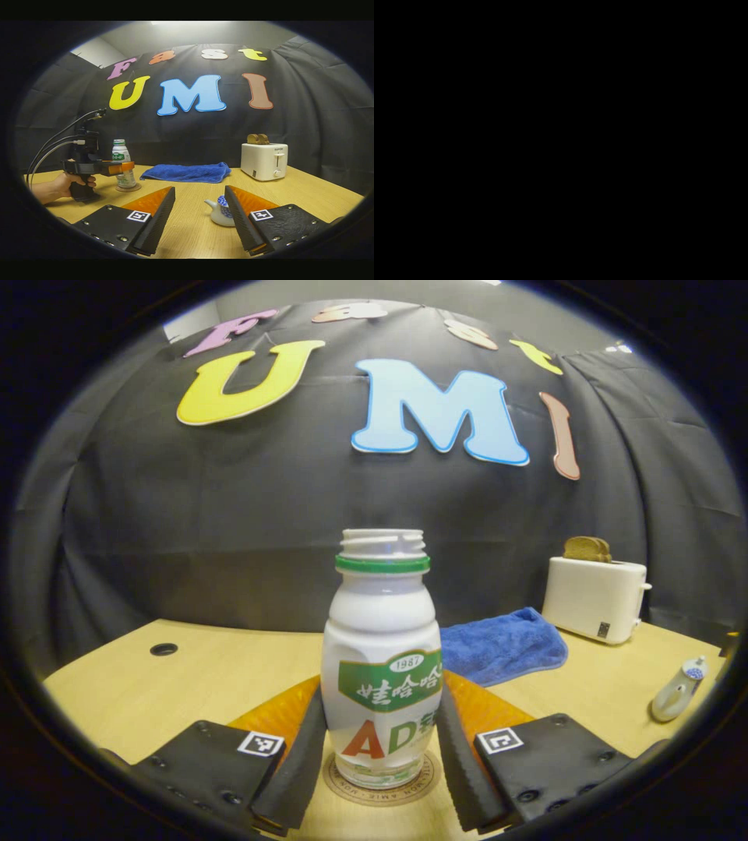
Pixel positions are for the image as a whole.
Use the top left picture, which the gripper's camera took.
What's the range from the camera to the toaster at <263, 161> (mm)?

336 mm

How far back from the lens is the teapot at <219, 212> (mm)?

163 mm

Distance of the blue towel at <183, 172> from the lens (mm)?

450 mm

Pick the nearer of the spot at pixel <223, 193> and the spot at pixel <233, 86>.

the spot at pixel <223, 193>

